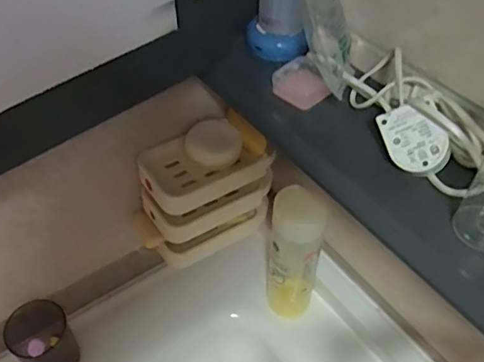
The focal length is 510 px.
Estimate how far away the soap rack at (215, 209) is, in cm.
61.0
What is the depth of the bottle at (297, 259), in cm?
62.2
